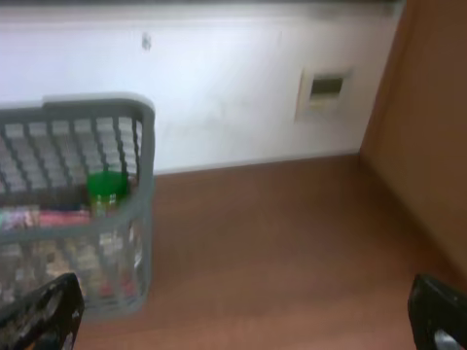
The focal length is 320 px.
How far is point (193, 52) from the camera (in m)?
0.65
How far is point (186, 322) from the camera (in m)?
0.54
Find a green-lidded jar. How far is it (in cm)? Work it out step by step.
Pixel: (107, 183)
Edge pixels: (88, 196), (127, 189)
Size in the image = √((127 - 88)² + (196 - 189)²) = 40 px
Real size ≈ 7.0 cm
Depth = focal length · real size / size in the image = 320 · 7.0 / 40 = 56.0 cm
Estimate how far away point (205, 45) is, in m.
0.65
